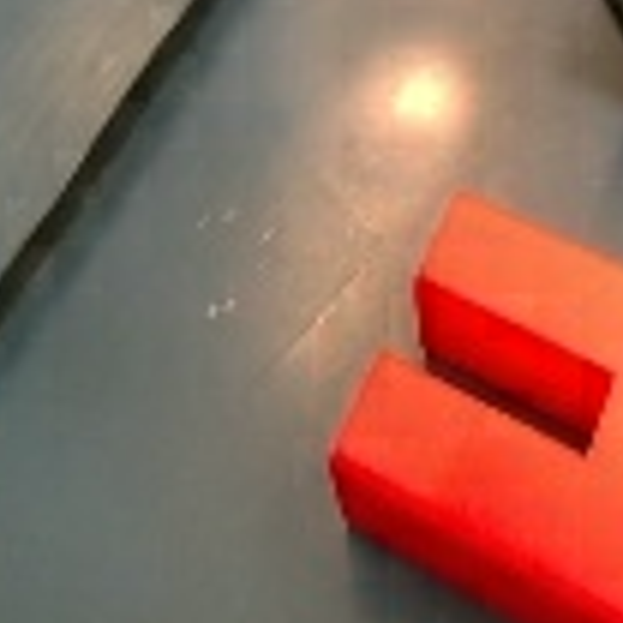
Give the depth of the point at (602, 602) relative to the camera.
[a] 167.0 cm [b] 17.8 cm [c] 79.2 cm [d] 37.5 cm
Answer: b
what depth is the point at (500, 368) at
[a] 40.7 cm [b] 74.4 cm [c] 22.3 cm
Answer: c
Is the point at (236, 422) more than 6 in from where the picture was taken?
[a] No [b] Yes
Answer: b
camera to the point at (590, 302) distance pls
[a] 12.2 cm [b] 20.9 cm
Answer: b
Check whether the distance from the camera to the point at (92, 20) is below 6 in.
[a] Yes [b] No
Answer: b
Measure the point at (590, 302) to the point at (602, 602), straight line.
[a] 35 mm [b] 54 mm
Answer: b
